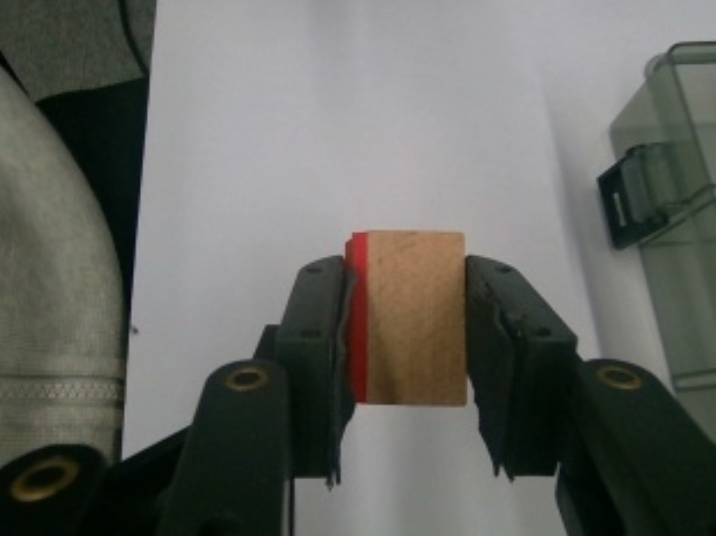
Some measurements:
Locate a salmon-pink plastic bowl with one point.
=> No salmon-pink plastic bowl in view, so I can't say.
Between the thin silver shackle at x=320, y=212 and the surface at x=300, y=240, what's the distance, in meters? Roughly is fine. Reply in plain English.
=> I can't spot any thin silver shackle.
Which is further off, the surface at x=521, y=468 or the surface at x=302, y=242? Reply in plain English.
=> In terms of distance to the camera, between the surface at x=521, y=468 and the surface at x=302, y=242 the larger belongs to the surface at x=302, y=242.
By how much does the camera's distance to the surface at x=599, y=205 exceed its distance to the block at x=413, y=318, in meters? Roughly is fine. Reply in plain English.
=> Taking the block at x=413, y=318 as the reference, the surface at x=599, y=205 is farther away by 0.09 m.
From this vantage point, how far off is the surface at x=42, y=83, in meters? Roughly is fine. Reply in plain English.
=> Looking through the camera, the surface at x=42, y=83 is about 0.93 m away.
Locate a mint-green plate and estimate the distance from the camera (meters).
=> I'd need a view that shows the mint-green plate, and this one doesn't.
